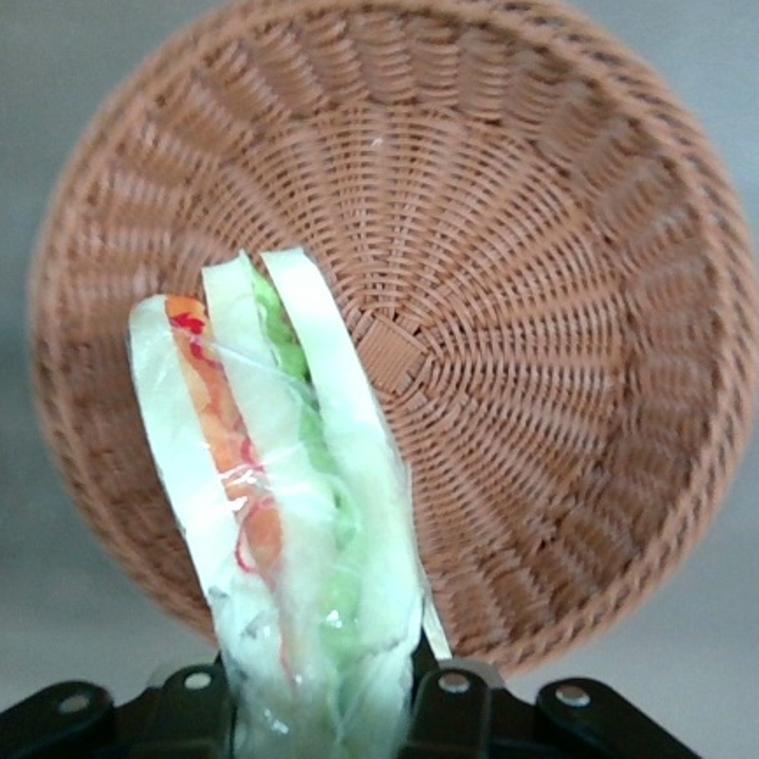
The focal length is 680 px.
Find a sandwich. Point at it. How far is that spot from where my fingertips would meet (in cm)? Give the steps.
Where the fingertips would meet: at (336, 625), depth ≈ 16.3 cm
Sandwich: at (286, 523), depth ≈ 13.5 cm
Forward = object depth - fingertip depth = 13.5 - 16.3 = -2.8 cm
Right of the fingertips ≈ -0.8 cm
Down from the fingertips ≈ -2.9 cm
Straight-line distance = √(forward² + right² + down²) = √((-2.8)² + (-0.8)² + (-2.9)²) = 4.1 cm
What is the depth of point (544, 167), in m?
0.287
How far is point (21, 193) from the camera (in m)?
0.320
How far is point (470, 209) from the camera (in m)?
0.289
